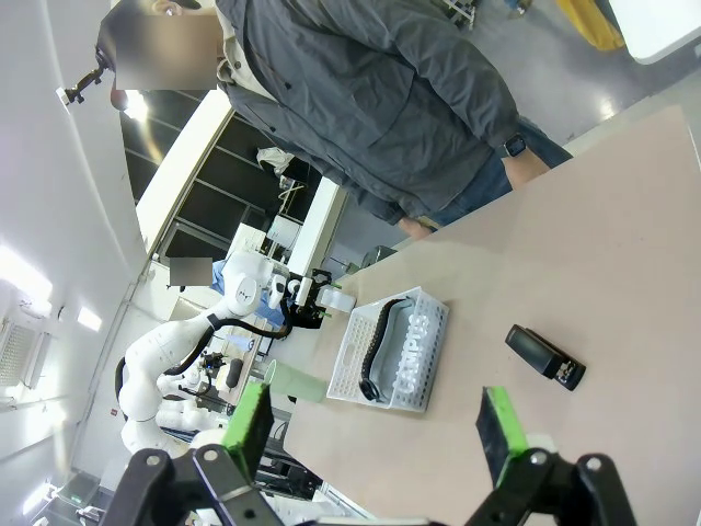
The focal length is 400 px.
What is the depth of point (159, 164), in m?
4.793
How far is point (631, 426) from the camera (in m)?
0.299
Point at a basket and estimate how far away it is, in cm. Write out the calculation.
Location: (408, 353)
Endpoints: (375, 406), (403, 291)
Apparent size = √((403 - 375)² + (406 - 291)²) = 118 px
True size ≈ 21.2 cm
Depth = focal length × true size / apparent size = 400 × 21.2 / 118 = 71.9 cm
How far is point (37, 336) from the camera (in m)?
2.424
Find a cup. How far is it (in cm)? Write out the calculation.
Location: (294, 384)
Endpoints: (266, 373), (325, 397)
Apparent size = √((325 - 266)² + (397 - 373)²) = 64 px
True size ≈ 17.1 cm
Depth = focal length × true size / apparent size = 400 × 17.1 / 64 = 106.9 cm
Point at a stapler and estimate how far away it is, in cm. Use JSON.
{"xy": [544, 357], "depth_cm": 39.6}
